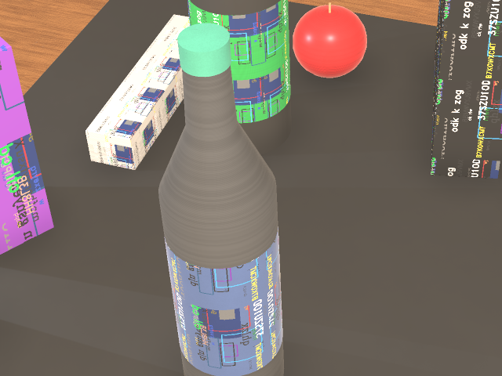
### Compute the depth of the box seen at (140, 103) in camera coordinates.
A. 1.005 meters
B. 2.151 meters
A. 1.005 meters

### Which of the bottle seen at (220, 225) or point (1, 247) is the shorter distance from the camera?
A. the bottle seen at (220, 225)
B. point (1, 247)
A. the bottle seen at (220, 225)

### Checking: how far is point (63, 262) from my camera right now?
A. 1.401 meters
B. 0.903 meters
B. 0.903 meters

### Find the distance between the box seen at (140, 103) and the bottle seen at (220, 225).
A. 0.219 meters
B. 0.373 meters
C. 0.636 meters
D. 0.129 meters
B. 0.373 meters

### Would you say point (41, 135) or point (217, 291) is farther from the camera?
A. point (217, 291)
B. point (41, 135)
B. point (41, 135)

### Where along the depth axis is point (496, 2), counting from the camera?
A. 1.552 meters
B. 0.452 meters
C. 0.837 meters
C. 0.837 meters

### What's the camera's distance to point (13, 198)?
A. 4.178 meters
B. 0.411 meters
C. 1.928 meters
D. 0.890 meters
D. 0.890 meters

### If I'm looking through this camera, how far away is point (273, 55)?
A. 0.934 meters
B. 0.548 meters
A. 0.934 meters

